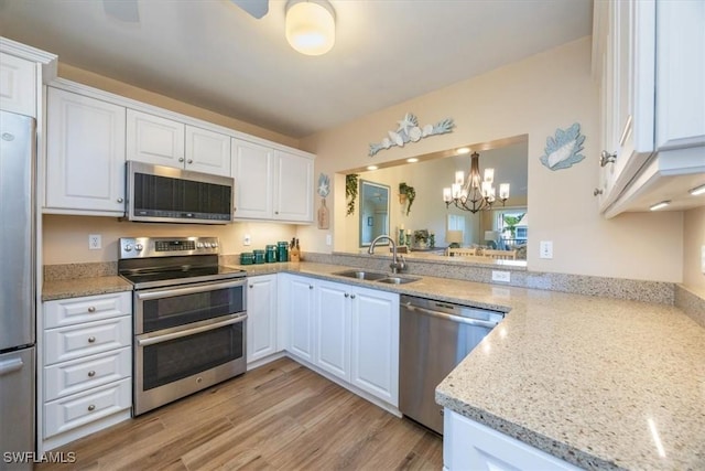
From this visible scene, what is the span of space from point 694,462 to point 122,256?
2.95 m

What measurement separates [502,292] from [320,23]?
182 centimetres

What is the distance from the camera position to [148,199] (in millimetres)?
2090

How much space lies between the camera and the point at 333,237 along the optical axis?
3221 millimetres

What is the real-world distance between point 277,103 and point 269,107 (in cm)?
14

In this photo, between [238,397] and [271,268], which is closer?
[238,397]

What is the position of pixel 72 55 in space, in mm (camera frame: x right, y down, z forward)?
(-1899, -1216, 1962)

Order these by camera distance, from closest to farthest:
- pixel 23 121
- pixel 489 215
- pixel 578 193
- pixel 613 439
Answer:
1. pixel 613 439
2. pixel 23 121
3. pixel 578 193
4. pixel 489 215

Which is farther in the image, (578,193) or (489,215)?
(489,215)

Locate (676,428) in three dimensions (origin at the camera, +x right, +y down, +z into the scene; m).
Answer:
(0.61, 0.36, 0.55)

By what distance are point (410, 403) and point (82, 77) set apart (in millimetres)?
3276

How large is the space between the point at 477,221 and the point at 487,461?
362 inches

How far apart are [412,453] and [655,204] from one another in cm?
169

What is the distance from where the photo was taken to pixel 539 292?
1.79 m

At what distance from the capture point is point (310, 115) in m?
2.91

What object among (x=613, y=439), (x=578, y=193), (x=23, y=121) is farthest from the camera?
(x=578, y=193)

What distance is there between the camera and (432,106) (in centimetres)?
240

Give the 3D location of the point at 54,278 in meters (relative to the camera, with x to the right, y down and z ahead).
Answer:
(-2.09, 0.30, 2.03)

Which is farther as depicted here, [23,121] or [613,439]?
[23,121]

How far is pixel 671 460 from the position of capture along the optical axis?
1.55ft

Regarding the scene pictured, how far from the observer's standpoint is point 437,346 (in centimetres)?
172

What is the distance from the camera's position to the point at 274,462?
5.15 ft

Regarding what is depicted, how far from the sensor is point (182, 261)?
2553mm
